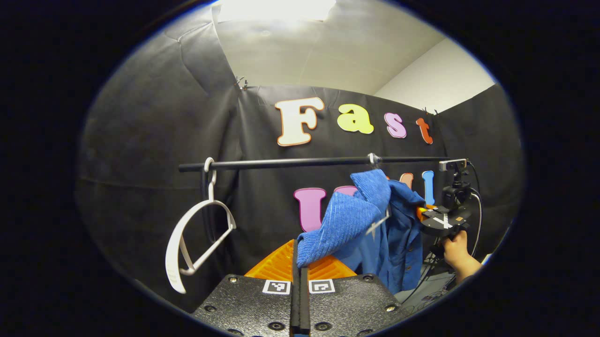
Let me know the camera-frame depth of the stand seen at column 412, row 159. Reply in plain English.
Looking through the camera, the stand seen at column 412, row 159 is about 35.0 centimeters away.

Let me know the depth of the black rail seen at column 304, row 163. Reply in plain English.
Looking through the camera, the black rail seen at column 304, row 163 is about 28.1 centimeters away.

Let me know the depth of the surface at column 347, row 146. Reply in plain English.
Looking through the camera, the surface at column 347, row 146 is about 73.6 centimeters away.

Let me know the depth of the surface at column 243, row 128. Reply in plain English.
Looking through the camera, the surface at column 243, row 128 is about 71.6 centimeters away.

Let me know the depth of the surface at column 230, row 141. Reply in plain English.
Looking through the camera, the surface at column 230, row 141 is about 62.6 centimeters away.

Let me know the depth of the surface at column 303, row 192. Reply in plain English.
Looking through the camera, the surface at column 303, row 192 is about 68.8 centimeters away.

